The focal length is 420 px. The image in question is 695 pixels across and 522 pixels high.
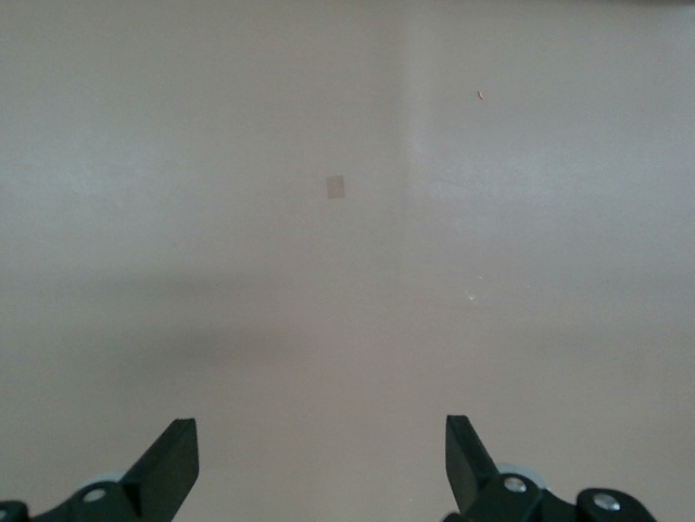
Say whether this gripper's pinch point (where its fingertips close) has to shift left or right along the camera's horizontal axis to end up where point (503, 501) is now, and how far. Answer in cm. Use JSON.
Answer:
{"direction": "right", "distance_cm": 4.7}

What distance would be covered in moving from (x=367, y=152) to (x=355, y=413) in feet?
1.217

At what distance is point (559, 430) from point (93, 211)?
2.414 ft

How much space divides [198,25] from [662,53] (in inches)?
24.33

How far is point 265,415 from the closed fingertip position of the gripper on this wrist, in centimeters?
48.6

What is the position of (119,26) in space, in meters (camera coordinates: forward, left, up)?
(0.541, 0.300, 0.310)

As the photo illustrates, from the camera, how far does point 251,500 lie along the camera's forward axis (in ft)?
2.053

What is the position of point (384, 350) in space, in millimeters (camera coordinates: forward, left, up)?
(602, -49, -121)

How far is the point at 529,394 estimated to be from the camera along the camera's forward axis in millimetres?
614

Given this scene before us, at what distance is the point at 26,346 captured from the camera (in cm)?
58.8

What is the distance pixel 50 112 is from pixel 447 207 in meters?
0.546

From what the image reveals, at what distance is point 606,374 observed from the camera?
24.11 inches

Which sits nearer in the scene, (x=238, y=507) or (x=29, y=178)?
(x=29, y=178)

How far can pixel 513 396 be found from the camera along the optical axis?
614 millimetres

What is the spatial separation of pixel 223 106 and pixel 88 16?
20.2 cm

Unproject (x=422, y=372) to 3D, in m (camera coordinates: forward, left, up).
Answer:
(0.607, -0.104, -0.154)

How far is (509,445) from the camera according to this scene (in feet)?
2.045

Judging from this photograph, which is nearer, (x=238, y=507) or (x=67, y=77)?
(x=67, y=77)

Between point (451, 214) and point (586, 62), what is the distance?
271mm

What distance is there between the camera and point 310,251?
58.3cm

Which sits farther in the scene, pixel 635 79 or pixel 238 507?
pixel 238 507

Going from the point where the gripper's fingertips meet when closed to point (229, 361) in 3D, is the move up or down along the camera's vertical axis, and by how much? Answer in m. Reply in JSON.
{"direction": "down", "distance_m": 0.074}

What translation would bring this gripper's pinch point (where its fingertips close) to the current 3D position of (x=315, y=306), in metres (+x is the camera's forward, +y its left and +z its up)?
(0.428, 0.039, 0.006)

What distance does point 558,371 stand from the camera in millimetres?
611

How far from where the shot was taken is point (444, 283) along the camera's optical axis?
1.942ft
